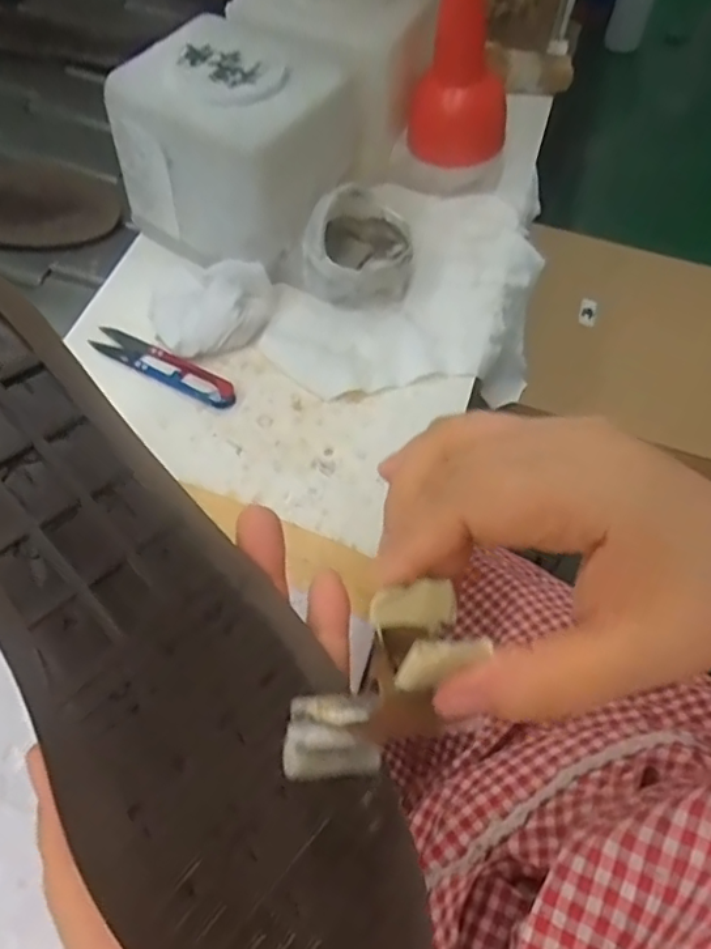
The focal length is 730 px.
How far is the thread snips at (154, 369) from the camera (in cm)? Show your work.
Edge pixels: (91, 340), (232, 406)
Actual size ≈ 9.7 cm
Size in pixels = √((232 - 91)² + (406 - 340)²) = 156 px
Distance from the camera = focal length · actual size / size in pixels = 730 · 9.7 / 156 = 45.4 cm
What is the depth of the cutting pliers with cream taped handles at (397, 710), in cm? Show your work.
Edge pixels: (448, 580), (291, 781)
Actual size ≈ 7.6 cm
Size in pixels = √((448 - 291)² + (781 - 580)²) = 255 px
Distance from the camera = focal length · actual size / size in pixels = 730 · 7.6 / 255 = 21.8 cm
